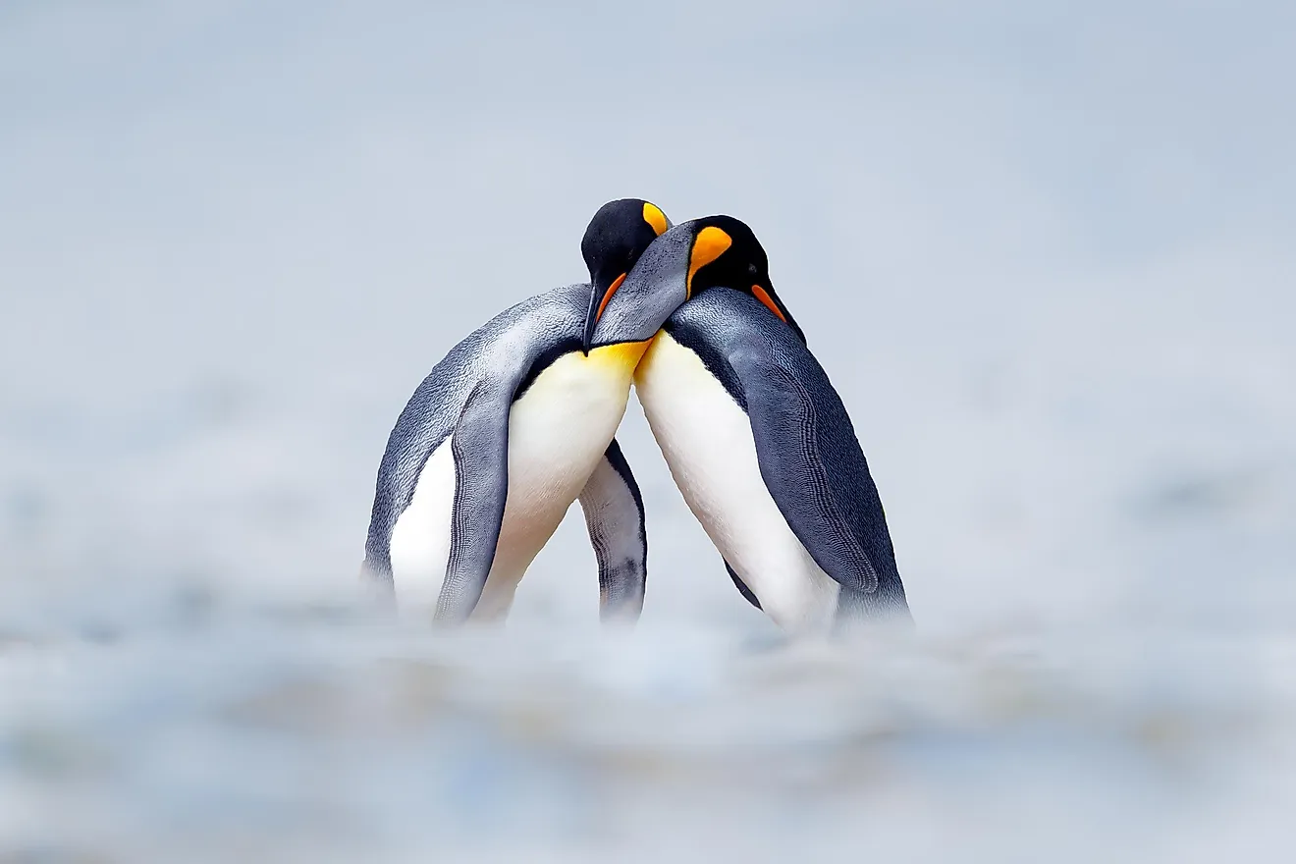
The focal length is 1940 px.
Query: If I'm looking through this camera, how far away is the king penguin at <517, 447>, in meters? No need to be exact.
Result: 2.8
